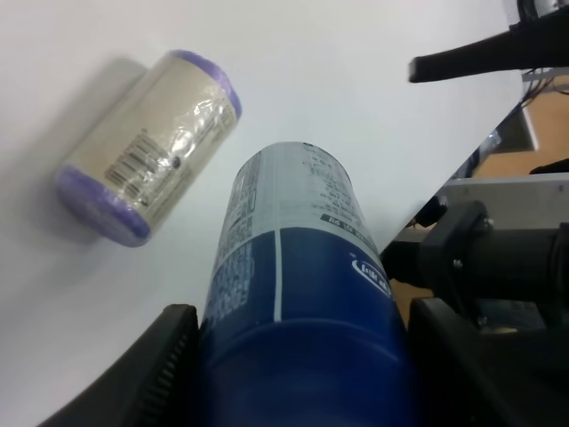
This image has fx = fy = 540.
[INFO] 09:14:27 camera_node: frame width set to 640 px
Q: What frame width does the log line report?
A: The log line reports a frame width of 640 px.
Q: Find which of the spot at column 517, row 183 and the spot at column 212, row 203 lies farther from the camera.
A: the spot at column 517, row 183
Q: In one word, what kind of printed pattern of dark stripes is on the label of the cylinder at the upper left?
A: Barcode
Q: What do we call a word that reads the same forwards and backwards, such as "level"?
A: A word like that is called a palindrome.
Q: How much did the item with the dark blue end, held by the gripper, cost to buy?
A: The photo doesn't show what it cost, so I can't tell.
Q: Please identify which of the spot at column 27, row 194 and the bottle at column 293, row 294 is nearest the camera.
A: the bottle at column 293, row 294
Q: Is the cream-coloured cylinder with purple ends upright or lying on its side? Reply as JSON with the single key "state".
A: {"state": "lying on its side"}
